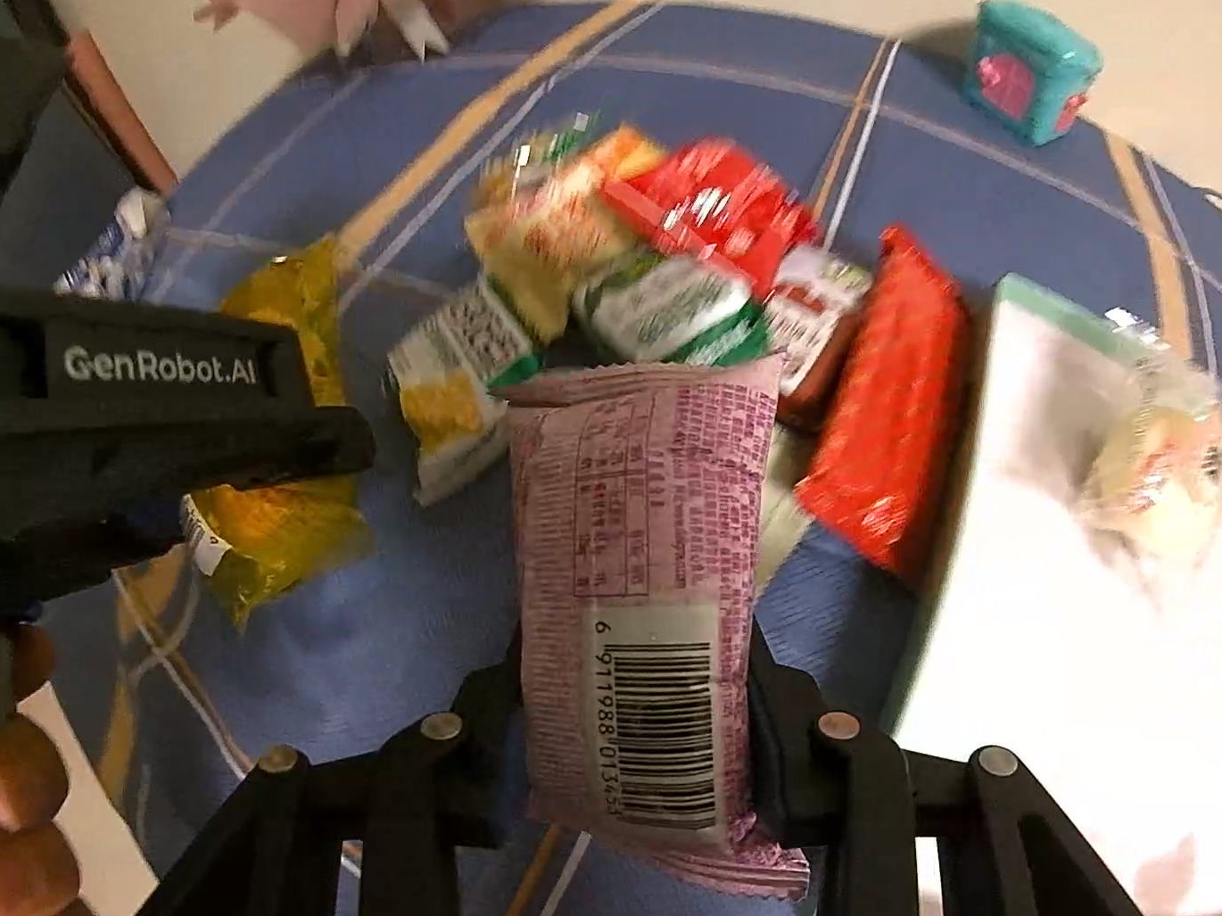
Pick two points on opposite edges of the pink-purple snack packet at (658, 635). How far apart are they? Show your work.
Actual size ~ 3.8 cm
Endpoints: (521, 644), (751, 630)
Size in pixels = sqrt((751 - 521)**2 + (644 - 630)**2) = 230 px
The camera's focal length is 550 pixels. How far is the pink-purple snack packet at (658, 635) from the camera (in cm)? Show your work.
Distance from the camera = focal length * actual size / size in pixels = 550 * 3.8 / 230 = 9.1 cm
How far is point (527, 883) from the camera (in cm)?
13.3
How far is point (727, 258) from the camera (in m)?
0.167
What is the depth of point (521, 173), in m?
0.190
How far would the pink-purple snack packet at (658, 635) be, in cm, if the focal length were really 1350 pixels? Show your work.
Distance from the camera = focal length * actual size / size in pixels = 1350 * 3.8 / 230 = 22.3 cm
